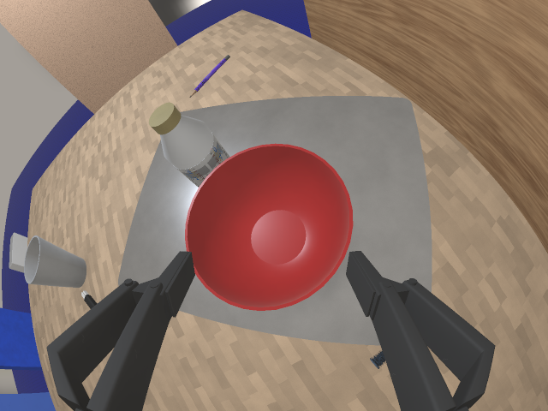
Prompt: Depth estimate for the pencil at pixel column 210, row 74, please. (Unit: mm) A rough figure will do.
Response: Roughly 437 mm.

Prompt: Estimate how far the plug at pixel column 88, row 300 lies from the pencil at pixel column 210, row 74 in the physical scene. (Unit: mm) A rough figure will do.
Response: Roughly 482 mm.

Prompt: What's the range from the camera to the plug at pixel column 88, row 300 in mm? A rough figure will do.
Response: Roughly 305 mm.

